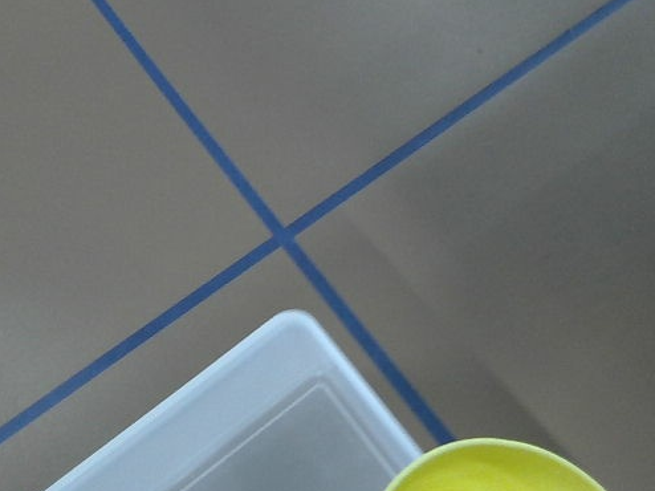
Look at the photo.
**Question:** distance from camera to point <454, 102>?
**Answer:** 45.5 cm.

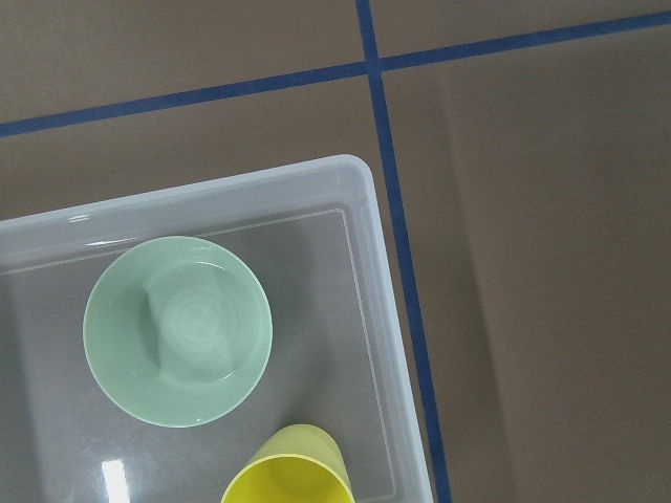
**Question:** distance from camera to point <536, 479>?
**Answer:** 34.7 cm.

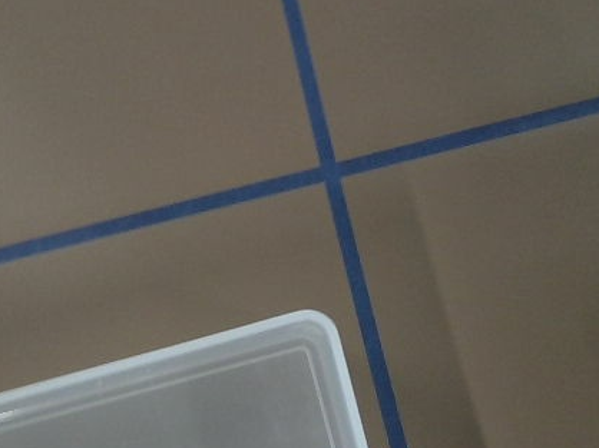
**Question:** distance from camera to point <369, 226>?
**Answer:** 40.9 cm.

